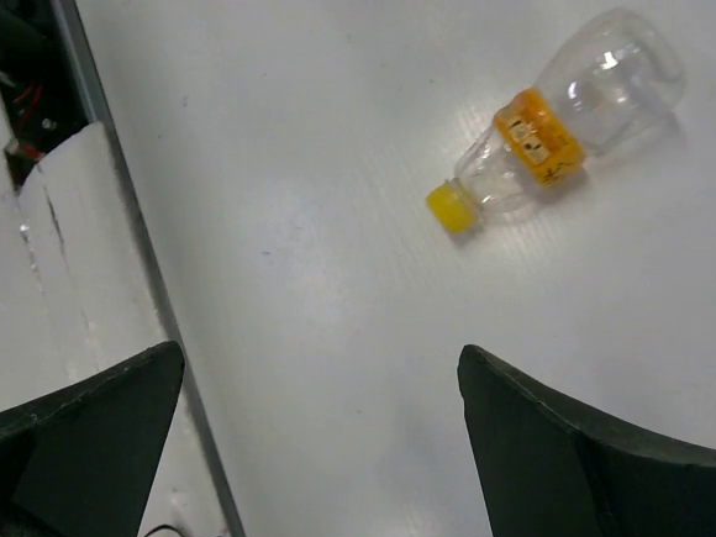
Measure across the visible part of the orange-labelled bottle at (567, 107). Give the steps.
Actual size ≈ 16.6 cm
Edge pixels: (429, 196), (668, 43)
Size in pixels = √((668 − 429)² + (196 − 43)²) = 284 px
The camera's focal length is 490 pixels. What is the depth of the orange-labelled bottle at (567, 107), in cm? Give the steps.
Distance from the camera = focal length × actual size ÷ size in pixels = 490 × 16.6 ÷ 284 = 28.6 cm
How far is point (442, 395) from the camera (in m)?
0.336
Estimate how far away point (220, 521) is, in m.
0.404
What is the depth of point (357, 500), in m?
0.360
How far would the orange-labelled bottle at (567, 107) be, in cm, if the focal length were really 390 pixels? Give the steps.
Distance from the camera = focal length × actual size ÷ size in pixels = 390 × 16.6 ÷ 284 = 22.8 cm
